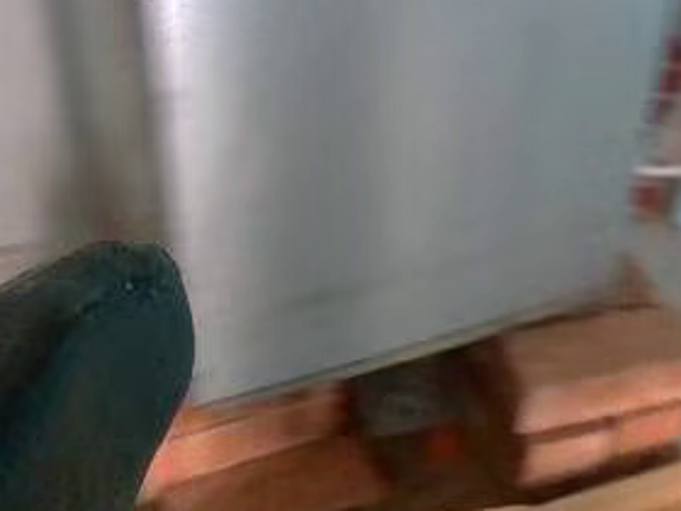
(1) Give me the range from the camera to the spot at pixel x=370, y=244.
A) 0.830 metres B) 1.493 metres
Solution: A)
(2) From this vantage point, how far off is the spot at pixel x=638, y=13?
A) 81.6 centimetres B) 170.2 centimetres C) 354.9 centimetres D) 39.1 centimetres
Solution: A)
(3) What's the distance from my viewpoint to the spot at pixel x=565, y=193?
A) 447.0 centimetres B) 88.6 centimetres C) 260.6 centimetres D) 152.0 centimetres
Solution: B)
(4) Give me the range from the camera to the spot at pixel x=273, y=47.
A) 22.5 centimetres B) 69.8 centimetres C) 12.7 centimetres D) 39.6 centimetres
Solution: B)
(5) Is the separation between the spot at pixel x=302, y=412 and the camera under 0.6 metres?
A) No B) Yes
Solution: A)
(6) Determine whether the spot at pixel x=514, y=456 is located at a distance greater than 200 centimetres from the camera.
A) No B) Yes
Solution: A)
